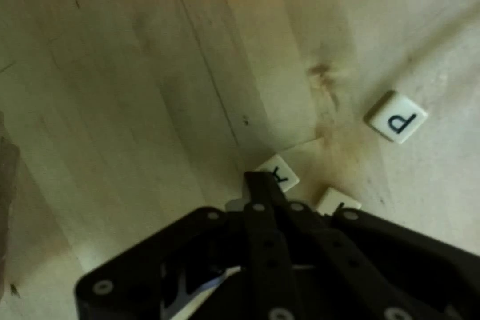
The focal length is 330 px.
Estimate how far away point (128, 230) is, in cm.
19.7
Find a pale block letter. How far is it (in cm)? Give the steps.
Pixel: (286, 175)
Edges: (265, 161), (289, 189)
Apparent size = sqrt((289 - 265)^2 + (189 - 161)^2) = 37 px
True size ≈ 1.9 cm
Distance = focal length * true size / apparent size = 330 * 1.9 / 37 = 16.9 cm
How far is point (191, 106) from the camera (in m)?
0.168
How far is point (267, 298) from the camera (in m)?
0.073
